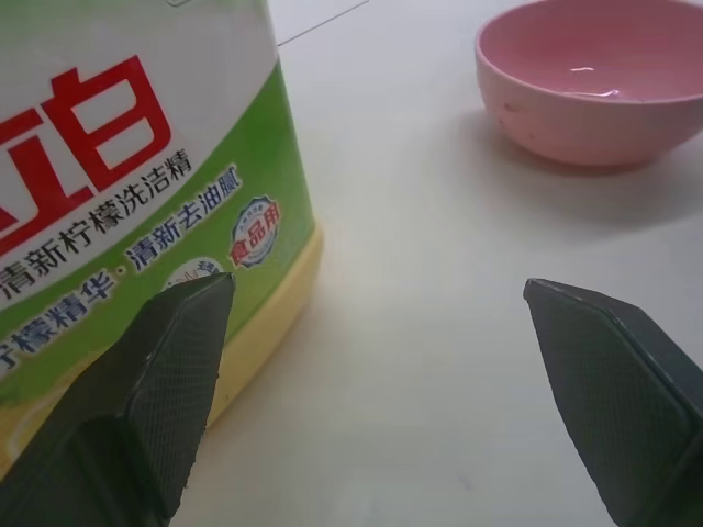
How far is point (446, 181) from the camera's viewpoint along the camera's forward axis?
26.4 centimetres

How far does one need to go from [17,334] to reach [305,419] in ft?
0.366

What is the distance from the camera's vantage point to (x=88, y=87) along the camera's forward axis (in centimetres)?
8.3

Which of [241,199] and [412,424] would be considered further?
[412,424]

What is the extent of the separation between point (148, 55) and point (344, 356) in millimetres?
140

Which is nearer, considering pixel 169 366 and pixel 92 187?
pixel 169 366

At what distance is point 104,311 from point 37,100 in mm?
49

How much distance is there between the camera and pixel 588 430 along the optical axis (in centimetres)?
7.7

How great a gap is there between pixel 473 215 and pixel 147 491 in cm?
21.5

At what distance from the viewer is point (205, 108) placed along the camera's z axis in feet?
0.344

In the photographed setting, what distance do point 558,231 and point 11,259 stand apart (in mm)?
229

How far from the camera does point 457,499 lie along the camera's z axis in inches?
5.95

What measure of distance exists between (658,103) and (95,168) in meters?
0.224

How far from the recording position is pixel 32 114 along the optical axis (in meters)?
0.078

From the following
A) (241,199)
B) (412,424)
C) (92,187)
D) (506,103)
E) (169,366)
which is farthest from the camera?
(506,103)

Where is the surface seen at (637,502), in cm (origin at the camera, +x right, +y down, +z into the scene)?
(4.4, 3.6, 6.5)

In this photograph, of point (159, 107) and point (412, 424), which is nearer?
point (159, 107)

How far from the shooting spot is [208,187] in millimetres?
114

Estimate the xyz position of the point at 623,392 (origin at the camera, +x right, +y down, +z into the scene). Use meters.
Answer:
(0.043, 0.020, 0.068)

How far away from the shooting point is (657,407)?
61 mm

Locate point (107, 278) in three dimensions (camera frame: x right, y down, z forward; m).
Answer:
(-0.058, 0.003, 0.101)

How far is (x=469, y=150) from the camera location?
27.9 centimetres

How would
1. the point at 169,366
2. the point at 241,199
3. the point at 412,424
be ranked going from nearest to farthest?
the point at 169,366, the point at 241,199, the point at 412,424
